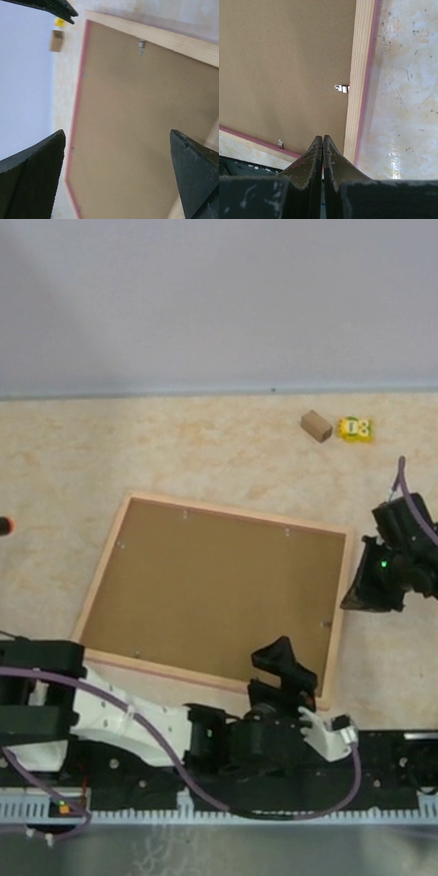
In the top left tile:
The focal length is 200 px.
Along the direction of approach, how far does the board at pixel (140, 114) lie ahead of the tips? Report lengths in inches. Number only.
3.1

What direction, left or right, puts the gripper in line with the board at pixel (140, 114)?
right

